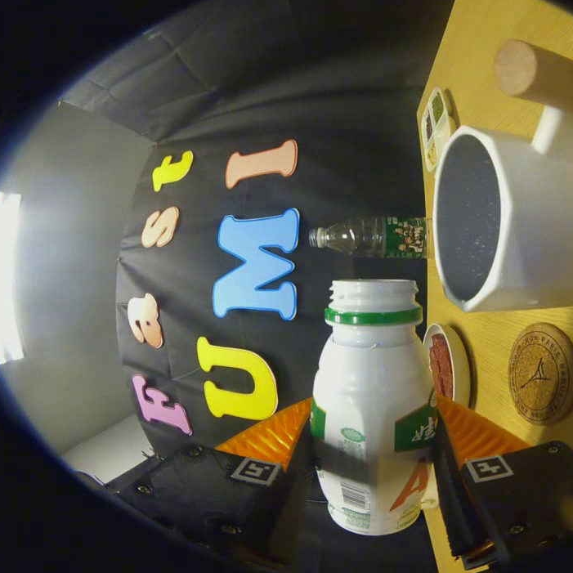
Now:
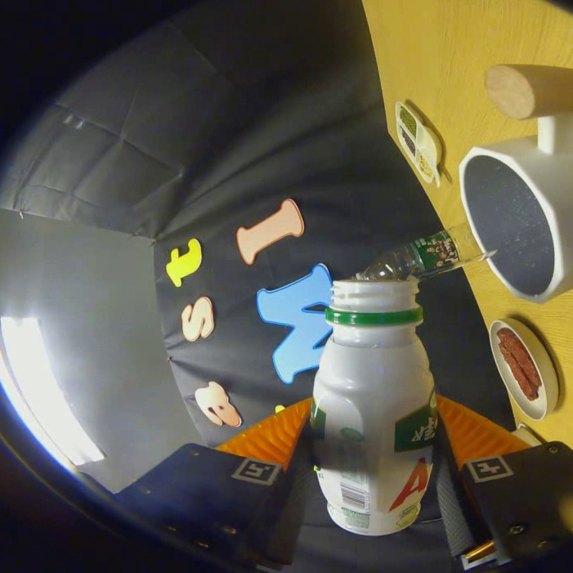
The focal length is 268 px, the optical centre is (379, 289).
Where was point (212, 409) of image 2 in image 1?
[139, 322]
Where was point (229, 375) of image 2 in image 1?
[167, 291]
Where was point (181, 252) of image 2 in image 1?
[173, 160]
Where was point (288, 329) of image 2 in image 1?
[239, 262]
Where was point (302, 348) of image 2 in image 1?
[246, 285]
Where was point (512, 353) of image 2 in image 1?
[439, 361]
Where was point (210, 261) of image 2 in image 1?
[194, 176]
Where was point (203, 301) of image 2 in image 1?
[172, 211]
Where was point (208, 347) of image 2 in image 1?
[158, 258]
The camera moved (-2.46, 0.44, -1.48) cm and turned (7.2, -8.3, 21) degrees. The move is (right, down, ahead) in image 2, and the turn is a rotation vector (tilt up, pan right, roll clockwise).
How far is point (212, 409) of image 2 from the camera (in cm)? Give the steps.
In image 1: (139, 322)
Lens distortion: too large to triangulate
Estimated depth ≈ 81.4 cm
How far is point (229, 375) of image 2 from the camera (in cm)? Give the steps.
In image 1: (167, 291)
Lens distortion: too large to triangulate
Estimated depth ≈ 80.8 cm
